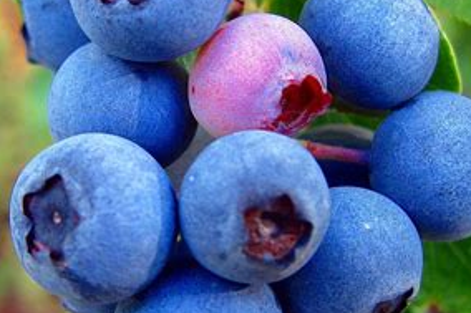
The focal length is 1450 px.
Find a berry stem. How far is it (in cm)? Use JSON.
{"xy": [337, 153], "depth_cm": 14.2}
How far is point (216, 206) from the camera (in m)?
0.121
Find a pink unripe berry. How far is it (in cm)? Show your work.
Location: (257, 78)
Endpoints: (189, 86), (324, 68)
Size in pixels = √((324 - 189)² + (86 - 68)²) = 136 px
Physical size ≈ 1.2 cm
Distance = focal length · physical size / size in pixels = 1450 · 1.2 / 136 = 12.8 cm
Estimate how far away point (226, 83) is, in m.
0.129
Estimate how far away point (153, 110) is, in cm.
13.2
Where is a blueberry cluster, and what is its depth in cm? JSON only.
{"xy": [244, 149], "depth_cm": 12.1}
